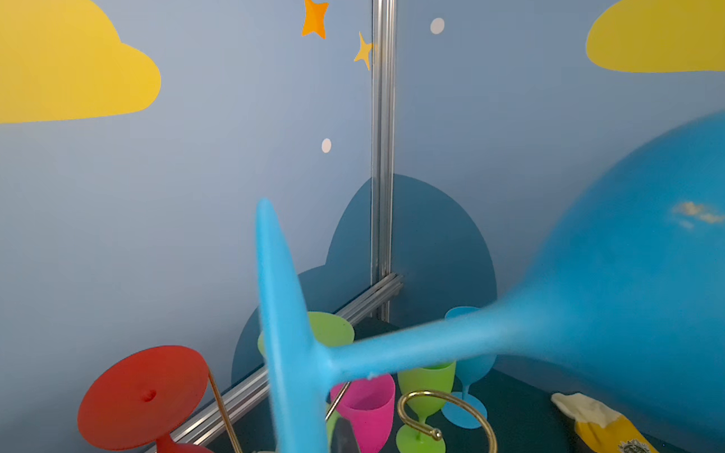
[request] quick check: pixel (201, 106) or pixel (56, 282) closer to cam?
A) pixel (201, 106)
B) pixel (56, 282)
[reply] B
[request] quick check: pixel (317, 131) or pixel (336, 261) closer to cam?
A) pixel (336, 261)
B) pixel (317, 131)
[reply] B
[request] quick check: pixel (225, 344) or pixel (155, 367) closer to cam?
A) pixel (155, 367)
B) pixel (225, 344)
[reply] A
[request] How far does pixel (13, 101) lie from the point of view of this shot?
A) 0.304m
B) 0.523m
[reply] A
[request] What's the spatial distance between pixel (155, 367) and pixel (336, 261)?
A) 0.838m
B) 0.545m
C) 0.231m
D) 0.355m
[reply] B
